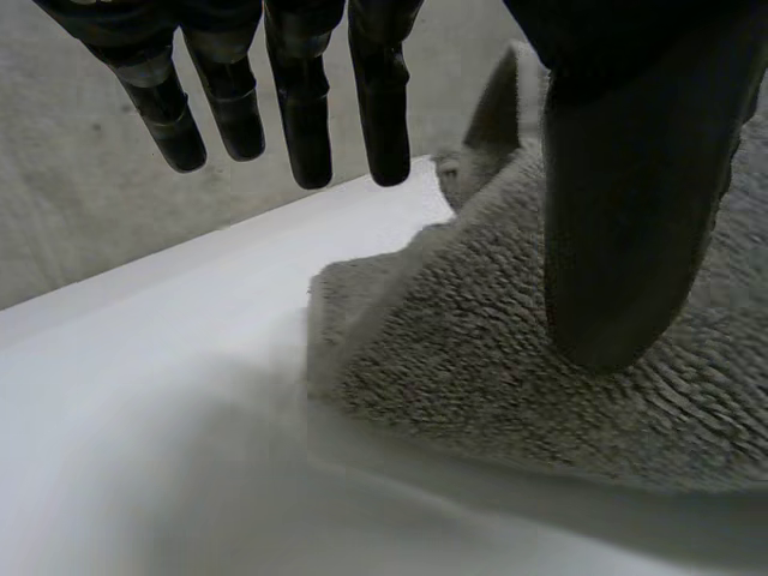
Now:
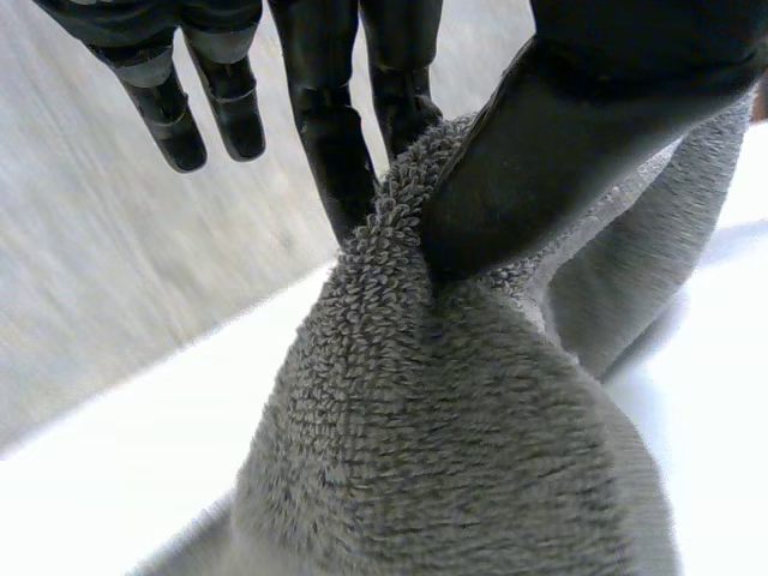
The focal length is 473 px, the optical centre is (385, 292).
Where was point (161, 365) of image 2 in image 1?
[20, 306]
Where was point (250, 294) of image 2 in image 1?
[157, 233]
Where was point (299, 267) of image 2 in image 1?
[225, 209]
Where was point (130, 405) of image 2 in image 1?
out of view
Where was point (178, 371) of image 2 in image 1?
[38, 316]
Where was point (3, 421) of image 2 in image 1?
out of view
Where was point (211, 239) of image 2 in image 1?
[112, 155]
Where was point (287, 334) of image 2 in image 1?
[191, 285]
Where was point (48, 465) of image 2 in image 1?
out of view
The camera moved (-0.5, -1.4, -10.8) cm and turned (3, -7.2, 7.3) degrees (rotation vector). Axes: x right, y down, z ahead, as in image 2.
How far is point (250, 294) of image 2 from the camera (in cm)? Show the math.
Same point in image 1: (157, 233)
Lens distortion: small
Corrected for the turn = (157, 233) rotated by (-3, 7.2, -7.3) degrees = (223, 284)
Parallax in x = 223 − 250 = -27 px
Pixels from centre = 223 − 385 = -162 px
Depth = (focal length × move right − pixels from centre × move ahead) / parallax = (473 × (-0.5) − (-162) × (-10.8)) / (-27) = (-236.5 − 1749.6) / (-27) = -1986.1 / (-27) = 73.6 cm
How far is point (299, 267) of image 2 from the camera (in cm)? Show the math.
Same point in image 1: (225, 209)
Lens distortion: small
Corrected for the turn = (225, 209) rotated by (-3, 7.2, -7.3) degrees = (282, 253)
Parallax in x = 282 − 299 = -17 px
Pixels from centre = 282 − 385 = -103 px
Depth = (focal length × move right − pixels from centre × move ahead) / parallax = (473 × (-0.5) − (-103) × (-10.8)) / (-17) = (-236.5 − 1112.4) / (-17) = -1348.9 / (-17) = 79.3 cm
